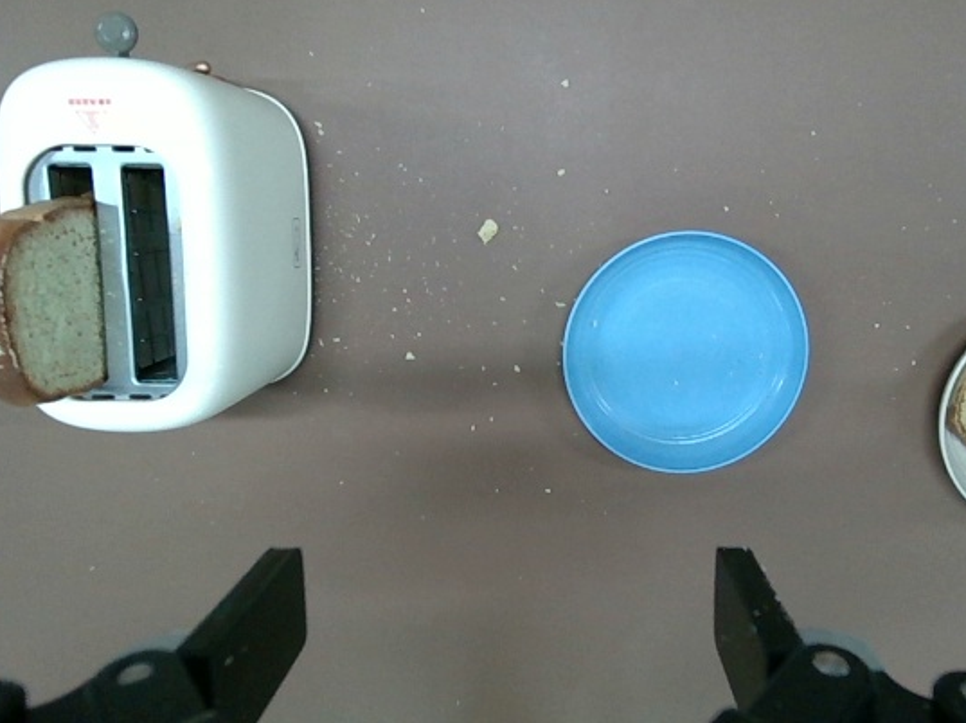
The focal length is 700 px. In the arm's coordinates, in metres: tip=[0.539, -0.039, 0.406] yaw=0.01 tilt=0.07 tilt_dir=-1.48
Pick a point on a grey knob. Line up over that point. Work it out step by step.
Grey knob: at (116, 31)
Where the gripper would land: (541, 294)
Gap right in the picture ≈ -0.242 m
Gap up in the picture ≈ 0.181 m
Picture right, in the arm's axes = (cos(yaw), sin(yaw)) = (cos(0.01), sin(0.01)) = (1.000, 0.010)
Picture up, in the arm's axes = (-sin(yaw), cos(yaw)) = (-0.010, 1.000)
Move = gap right × picture right + gap up × picture up = -0.242 × (1.000, 0.010) + 0.181 × (-0.010, 1.000) = (-0.244, 0.179) m
Goal = tip + move = (0.539, -0.039) + (-0.244, 0.179) = (0.295, 0.140) m
Length of the move = √((-0.244)² + 0.179²) = 0.303 m
Lined up before moving (within 0.02 m)? 0.303 ≥ 0.02, so no
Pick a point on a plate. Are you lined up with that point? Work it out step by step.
Plate: at (684, 346)
Where the gripper would land: (541, 294)
Gap right in the picture ≈ 0.118 m
Gap up in the picture ≈ -0.045 m
Picture right, in the arm's axes = (cos(yaw), sin(yaw)) = (cos(0.01), sin(0.01)) = (1.000, 0.010)
Picture up, in the arm's axes = (-sin(yaw), cos(yaw)) = (-0.010, 1.000)
Move = gap right × picture right + gap up × picture up = 0.118 × (1.000, 0.010) + (-0.045) × (-0.010, 1.000) = (0.118, -0.044) m
Goal = tip + move = (0.539, -0.039) + (0.118, -0.044) = (0.657, -0.083) m
Length of the move = √(0.118² + (-0.044)²) = 0.126 m
Lined up (within 0.02 m)? 0.126 ≥ 0.02, so no
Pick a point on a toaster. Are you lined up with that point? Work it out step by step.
Toaster: at (187, 157)
Where the gripper would land: (541, 294)
Gap right in the picture ≈ -0.198 m
Gap up in the picture ≈ 0.108 m
Picture right, in the arm's axes = (cos(yaw), sin(yaw)) = (cos(0.01), sin(0.01)) = (1.000, 0.010)
Picture up, in the arm's axes = (-sin(yaw), cos(yaw)) = (-0.010, 1.000)
Move = gap right × picture right + gap up × picture up = -0.198 × (1.000, 0.010) + 0.108 × (-0.010, 1.000) = (-0.199, 0.106) m
Goal = tip + move = (0.539, -0.039) + (-0.199, 0.106) = (0.340, 0.067) m
Length of the move = √((-0.199)² + 0.106²) = 0.225 m
Lined up (within 0.02 m)? 0.225 ≥ 0.02, so no
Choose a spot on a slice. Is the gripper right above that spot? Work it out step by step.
Slice: at (40, 346)
Where the gripper would land: (541, 294)
Gap right in the picture ≈ -0.256 m
Gap up in the picture ≈ 0.011 m, ignoring height (the point only appears below the landing spot because of the viewpoint)
Picture right, in the arm's axes = (cos(yaw), sin(yaw)) = (cos(0.01), sin(0.01)) = (1.000, 0.010)
Picture up, in the arm's axes = (-sin(yaw), cos(yaw)) = (-0.010, 1.000)
Move = gap right × picture right + gap up × picture up = -0.256 × (1.000, 0.010) + 0.011 × (-0.010, 1.000) = (-0.256, 0.008) m
Goal = tip + move = (0.539, -0.039) + (-0.256, 0.008) = (0.283, -0.031) m
Length of the move = √((-0.256)² + 0.008²) = 0.256 m
Lined up (within 0.02 m)? 0.256 ≥ 0.02, so no
